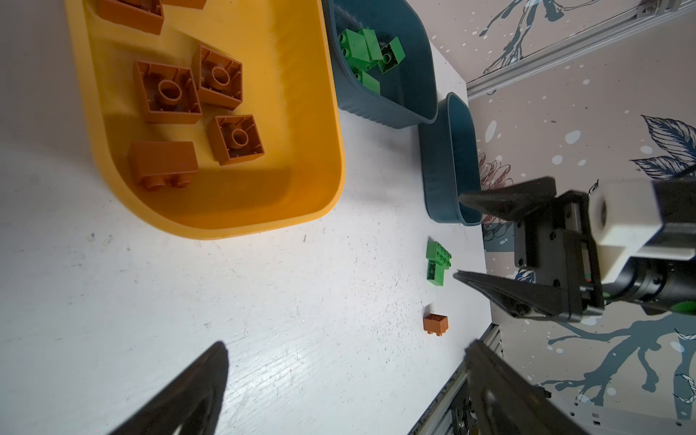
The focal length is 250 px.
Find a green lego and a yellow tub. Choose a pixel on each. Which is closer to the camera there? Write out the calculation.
Green lego: pixel (392, 52), depth: about 38.1 cm
Yellow tub: pixel (279, 191), depth: about 24.2 cm
Compare the depths: 24.2 < 38.1
Closer to the camera: yellow tub
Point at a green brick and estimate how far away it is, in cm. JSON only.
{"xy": [436, 270], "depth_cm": 46.2}
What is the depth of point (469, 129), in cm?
56.4
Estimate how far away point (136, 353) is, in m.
0.158
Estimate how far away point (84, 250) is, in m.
0.146
